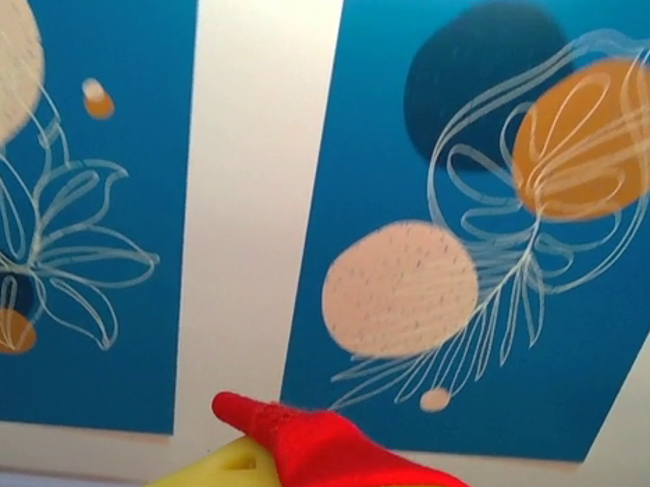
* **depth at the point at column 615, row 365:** 67.2 cm
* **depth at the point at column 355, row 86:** 50.4 cm
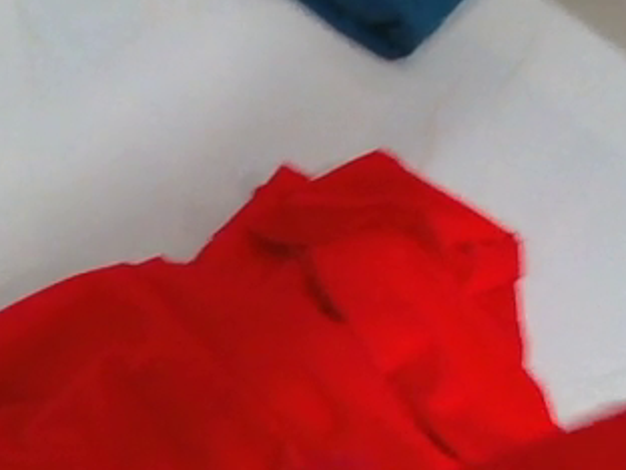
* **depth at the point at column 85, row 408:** 29.9 cm
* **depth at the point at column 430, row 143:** 50.0 cm
